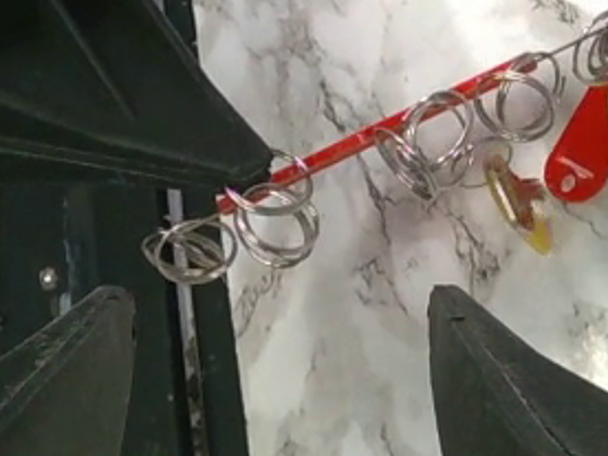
1. How far is the spot at (31,126) from where the picture was taken (centimetres)? Answer in a sentence.
The photo places the spot at (31,126) at a depth of 21.7cm.
2. Of the spot at (223,49) and the spot at (487,344), is the latter farther from the camera?
no
3. Which is nearest the camera out of the spot at (29,111) and the spot at (230,42)? Answer in a sentence.
The nearer to the camera, of the spot at (29,111) and the spot at (230,42), is the spot at (29,111).
4. Which one is less deep in the scene, the spot at (23,245) or the spot at (124,340)? Answer in a sentence.
For the spot at (23,245) versus the spot at (124,340), closer to the camera is the spot at (124,340).
5. what's the real distance the spot at (31,126) to the spot at (124,340)
(Unit: centimetres) Answer in a sentence.
The real-world distance between the spot at (31,126) and the spot at (124,340) is approximately 9.7cm.
6. how far the spot at (487,344) from the spot at (23,245)
(Unit: centimetres) Answer in a sentence.
The spot at (487,344) and the spot at (23,245) sit about 40.5cm from each other.
